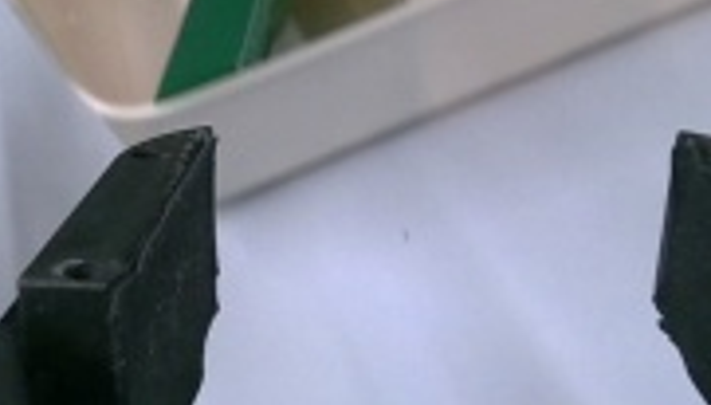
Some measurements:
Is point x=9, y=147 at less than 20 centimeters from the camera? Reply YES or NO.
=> NO.
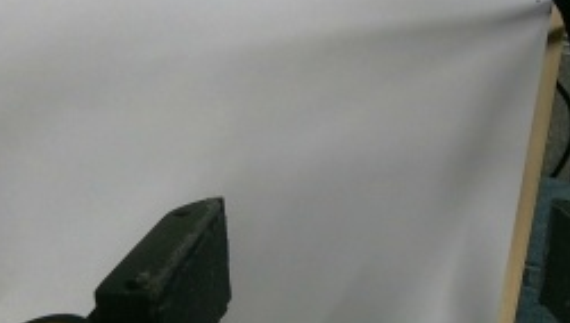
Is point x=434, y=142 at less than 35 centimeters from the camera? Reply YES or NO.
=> YES.
